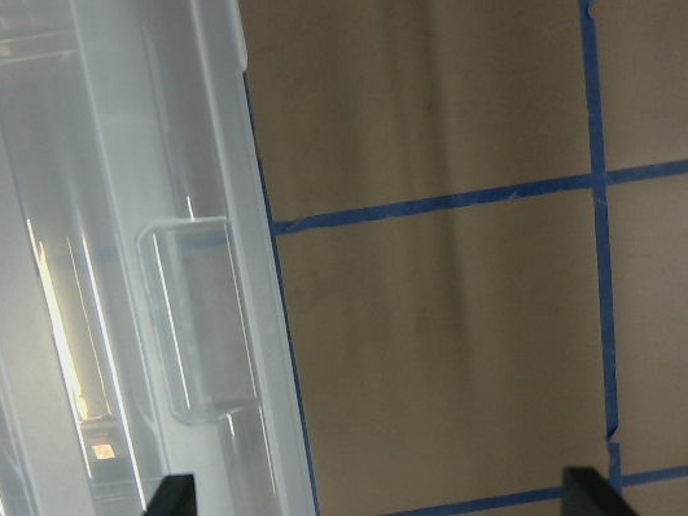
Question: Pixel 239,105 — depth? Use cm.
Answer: 22.9 cm

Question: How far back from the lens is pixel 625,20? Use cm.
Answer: 41.1 cm

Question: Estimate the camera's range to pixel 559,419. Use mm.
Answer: 463 mm

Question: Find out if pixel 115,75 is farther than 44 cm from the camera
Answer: no

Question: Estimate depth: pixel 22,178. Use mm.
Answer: 344 mm

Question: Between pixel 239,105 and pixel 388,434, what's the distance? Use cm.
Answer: 30.7 cm

